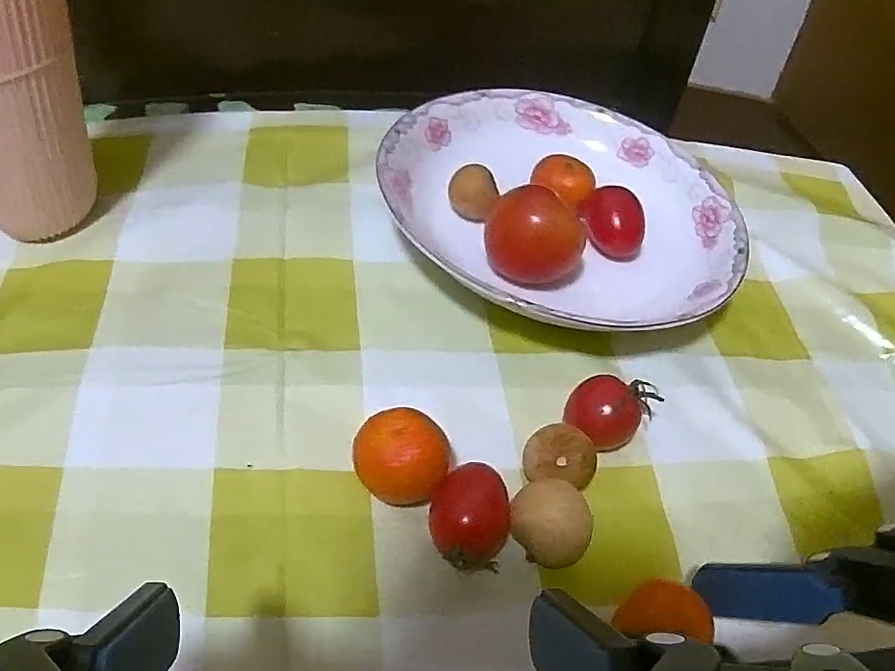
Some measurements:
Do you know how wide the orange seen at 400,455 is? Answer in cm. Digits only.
3.2
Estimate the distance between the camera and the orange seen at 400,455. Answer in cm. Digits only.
23.4
